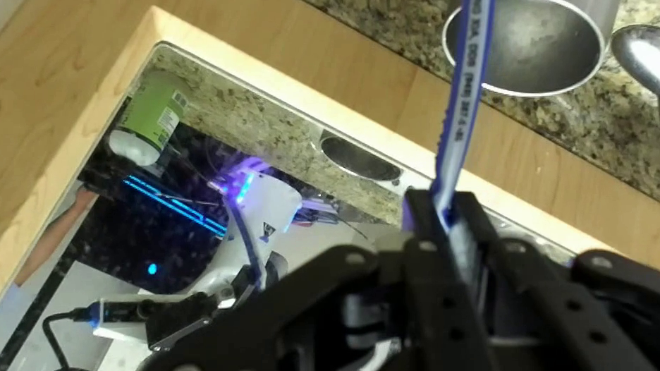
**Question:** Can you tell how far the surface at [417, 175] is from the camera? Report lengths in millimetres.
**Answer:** It's roughly 350 millimetres from the lens.

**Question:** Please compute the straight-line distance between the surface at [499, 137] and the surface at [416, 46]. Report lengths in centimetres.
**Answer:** Close to 8.4 centimetres.

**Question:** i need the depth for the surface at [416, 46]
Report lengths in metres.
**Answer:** 0.344 metres from the camera.

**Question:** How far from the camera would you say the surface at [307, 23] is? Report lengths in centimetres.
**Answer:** Looks like 32.3 centimetres.

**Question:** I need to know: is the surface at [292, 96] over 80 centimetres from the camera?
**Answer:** No.

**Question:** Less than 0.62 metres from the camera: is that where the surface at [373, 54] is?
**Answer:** Yes.

